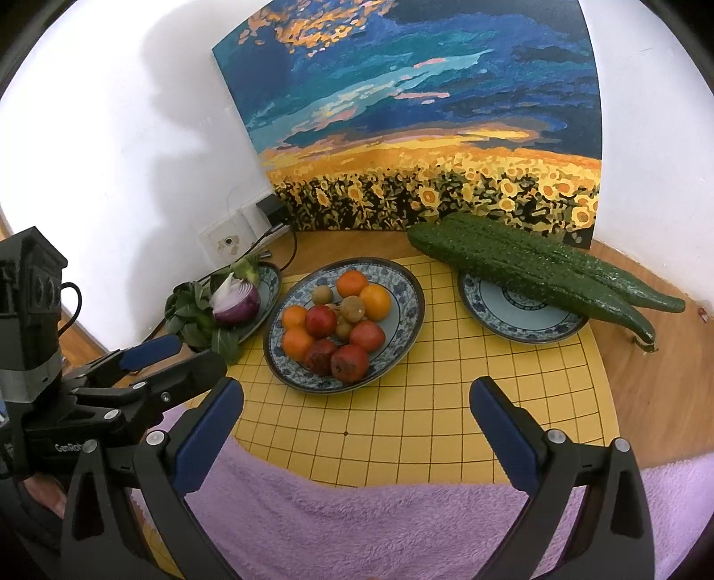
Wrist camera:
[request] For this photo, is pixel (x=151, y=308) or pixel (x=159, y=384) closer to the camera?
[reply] pixel (x=159, y=384)
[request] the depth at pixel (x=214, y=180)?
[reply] about 15.7 in
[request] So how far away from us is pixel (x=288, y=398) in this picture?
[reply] about 10.0 in
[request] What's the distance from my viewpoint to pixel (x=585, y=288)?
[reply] about 6.7 in
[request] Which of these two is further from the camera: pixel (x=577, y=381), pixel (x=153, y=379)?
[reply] pixel (x=577, y=381)
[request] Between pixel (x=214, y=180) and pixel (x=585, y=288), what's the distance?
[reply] about 21.0 in
